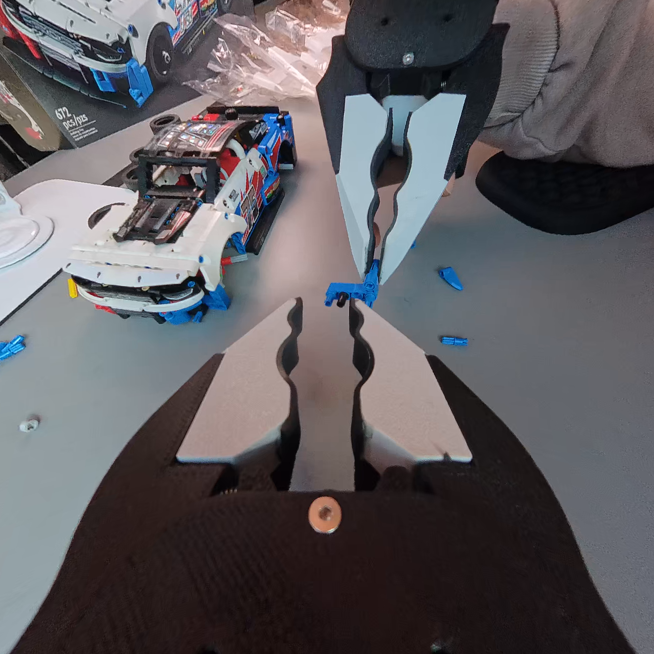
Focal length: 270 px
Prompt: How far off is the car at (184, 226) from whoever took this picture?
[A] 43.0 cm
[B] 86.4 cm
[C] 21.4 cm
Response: [C] 21.4 cm

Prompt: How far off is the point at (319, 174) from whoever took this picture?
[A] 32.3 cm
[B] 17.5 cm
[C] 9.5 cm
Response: [A] 32.3 cm

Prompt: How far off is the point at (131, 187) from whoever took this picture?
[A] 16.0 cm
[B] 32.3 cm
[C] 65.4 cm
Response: [B] 32.3 cm

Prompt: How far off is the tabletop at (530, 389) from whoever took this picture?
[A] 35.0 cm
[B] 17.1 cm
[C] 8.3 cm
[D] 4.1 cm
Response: [B] 17.1 cm

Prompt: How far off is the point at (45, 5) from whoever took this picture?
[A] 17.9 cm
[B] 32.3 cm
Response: [B] 32.3 cm

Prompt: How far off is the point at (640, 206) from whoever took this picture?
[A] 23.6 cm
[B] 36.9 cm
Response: [A] 23.6 cm

